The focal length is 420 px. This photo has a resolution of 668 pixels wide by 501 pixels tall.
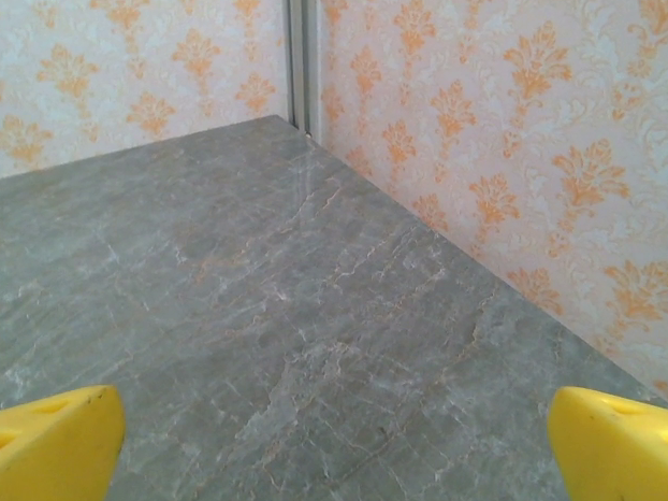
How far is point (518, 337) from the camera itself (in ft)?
1.025

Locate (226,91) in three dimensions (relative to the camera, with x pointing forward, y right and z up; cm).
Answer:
(56.3, -14.5, 21.3)

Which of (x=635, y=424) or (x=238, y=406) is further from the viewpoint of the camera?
(x=238, y=406)

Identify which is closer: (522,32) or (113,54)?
(522,32)

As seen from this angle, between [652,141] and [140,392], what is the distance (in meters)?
0.367

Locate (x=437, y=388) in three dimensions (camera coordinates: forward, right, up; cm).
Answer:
(27.8, 6.9, -9.2)

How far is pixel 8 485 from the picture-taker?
0.208ft

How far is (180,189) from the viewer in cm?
45.9

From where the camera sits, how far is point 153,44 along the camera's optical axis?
48.4 cm

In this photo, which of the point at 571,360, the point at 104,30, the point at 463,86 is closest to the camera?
the point at 571,360

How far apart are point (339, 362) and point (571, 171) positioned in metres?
0.227

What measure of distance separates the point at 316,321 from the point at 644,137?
10.04 inches

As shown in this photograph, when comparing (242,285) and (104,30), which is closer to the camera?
(242,285)

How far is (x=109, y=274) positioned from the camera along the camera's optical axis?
1.166ft

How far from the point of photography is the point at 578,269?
0.341m

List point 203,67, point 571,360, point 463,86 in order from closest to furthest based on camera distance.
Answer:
point 571,360
point 463,86
point 203,67

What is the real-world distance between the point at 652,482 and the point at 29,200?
533 millimetres

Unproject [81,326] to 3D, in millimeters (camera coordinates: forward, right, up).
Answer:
(312, -189, -57)

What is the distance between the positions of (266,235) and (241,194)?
0.081 metres

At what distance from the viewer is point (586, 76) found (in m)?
0.284

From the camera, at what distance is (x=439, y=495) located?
0.228 meters

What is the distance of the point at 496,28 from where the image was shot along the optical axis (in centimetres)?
32.9

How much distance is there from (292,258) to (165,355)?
13.3 centimetres
